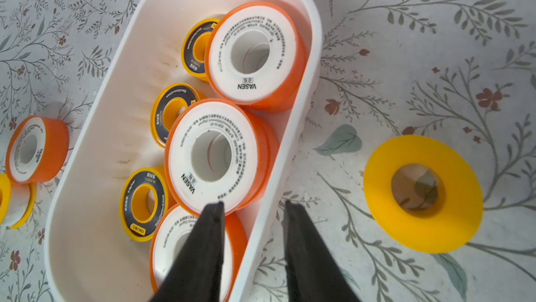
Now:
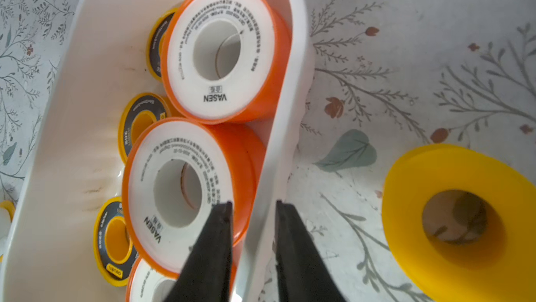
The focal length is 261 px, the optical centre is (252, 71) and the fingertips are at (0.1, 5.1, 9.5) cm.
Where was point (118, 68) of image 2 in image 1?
[157, 62]
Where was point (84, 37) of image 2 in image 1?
[138, 33]
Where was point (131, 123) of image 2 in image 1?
[163, 108]
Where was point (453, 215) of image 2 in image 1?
[415, 189]
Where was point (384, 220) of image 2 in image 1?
[364, 193]
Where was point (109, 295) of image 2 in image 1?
[130, 251]
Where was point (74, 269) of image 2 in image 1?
[104, 225]
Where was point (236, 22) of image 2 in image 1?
[267, 33]
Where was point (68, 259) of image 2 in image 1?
[99, 219]
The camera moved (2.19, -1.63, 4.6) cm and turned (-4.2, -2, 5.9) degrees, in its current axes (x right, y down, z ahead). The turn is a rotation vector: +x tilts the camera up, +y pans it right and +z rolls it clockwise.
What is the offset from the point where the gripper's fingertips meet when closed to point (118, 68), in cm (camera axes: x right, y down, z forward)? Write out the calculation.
In image 1: (157, 62)
Lens distortion: small
Corrected for the turn = (157, 62) rotated by (4.2, 2, -5.9) degrees = (165, 52)
Disparity in x = 165 - 118 = 47 px
Pixels from centre = 165 - 252 = -87 px
Depth = (focal length * move right - pixels from centre * move ahead) / disparity = (261 * 2.19 - (-87) * 4.6) / 47 = (571.59 - (-400.2)) / 47 = 971.79 / 47 = 20.7 cm
Right of the camera = (x - centre x) * depth / focal length = (118 - 252) * 20.7 / 261 = -10.6 cm
Down from the camera = (y - centre y) * depth / focal length = (68 - 71) * 20.7 / 261 = -0.2 cm
Offset = (right, down, depth) - fingertips = (-10.6, -0.2, 20.7) - (0.1, 5.1, 9.5) = (-10.7, -5.3, 11.2) cm
If I closed now, would that point be between the fingertips? no
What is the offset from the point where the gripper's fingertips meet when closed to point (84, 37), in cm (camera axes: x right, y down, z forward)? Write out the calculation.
In image 1: (138, 33)
Lens distortion: small
Corrected for the turn = (138, 33) rotated by (4.2, 2, -5.9) degrees = (143, 25)
Disparity in x = 143 - 84 = 59 px
Pixels from centre = 143 - 252 = -109 px
Depth = (focal length * move right - pixels from centre * move ahead) / disparity = (261 * 2.19 - (-109) * 4.6) / 59 = (571.59 - (-501.4)) / 59 = 1072.99 / 59 = 18.2 cm
Right of the camera ~ -11.7 cm
Down from the camera ~ -2.2 cm
Offset = (right, down, depth) - fingertips = (-11.7, -2.2, 18.2) - (0.1, 5.1, 9.5) = (-11.8, -7.3, 8.7) cm
If I closed now, would that point be between the fingertips? no
